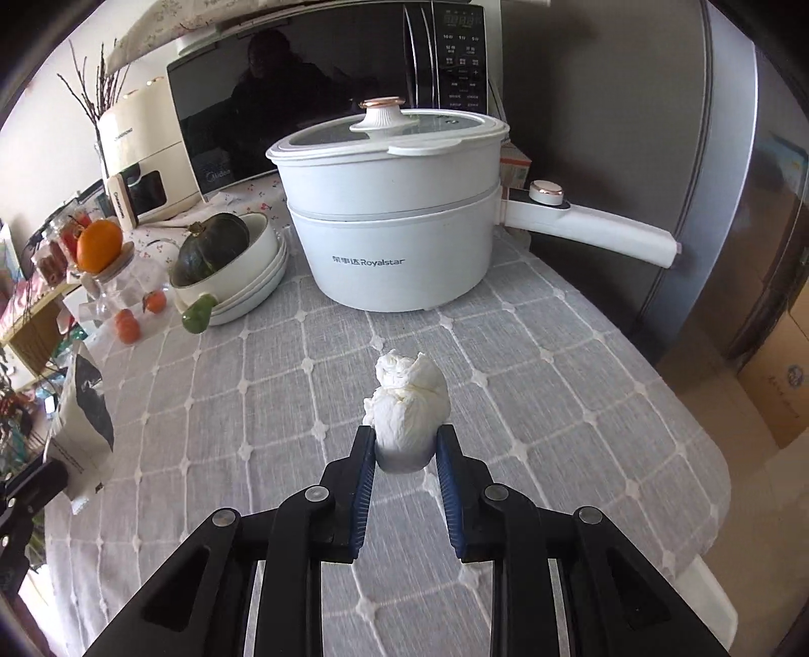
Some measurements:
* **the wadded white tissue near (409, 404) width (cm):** 3.3
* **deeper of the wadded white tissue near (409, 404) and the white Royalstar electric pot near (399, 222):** white Royalstar electric pot
